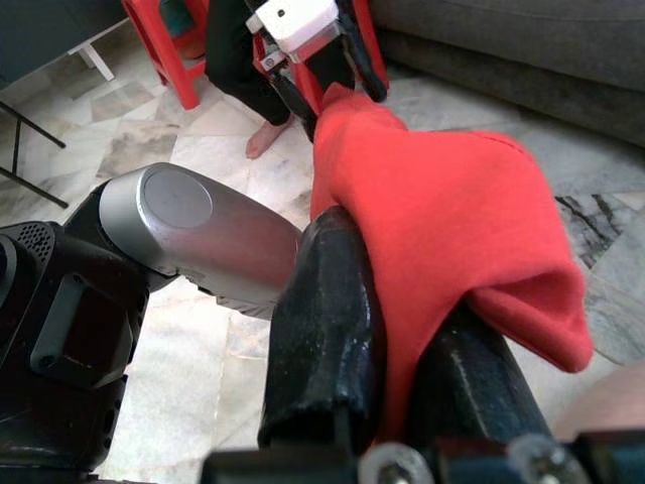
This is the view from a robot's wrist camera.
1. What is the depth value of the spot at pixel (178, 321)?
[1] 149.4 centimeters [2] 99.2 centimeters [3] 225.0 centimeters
2
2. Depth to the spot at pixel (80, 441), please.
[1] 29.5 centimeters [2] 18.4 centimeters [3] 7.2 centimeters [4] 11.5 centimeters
2
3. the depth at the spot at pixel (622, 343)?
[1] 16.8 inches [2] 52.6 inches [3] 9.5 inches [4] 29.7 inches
4
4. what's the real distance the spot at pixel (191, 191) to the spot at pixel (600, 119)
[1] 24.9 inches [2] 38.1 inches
2
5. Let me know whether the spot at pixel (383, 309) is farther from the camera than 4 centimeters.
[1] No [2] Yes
2
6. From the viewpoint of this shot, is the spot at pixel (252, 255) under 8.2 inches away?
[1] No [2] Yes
1
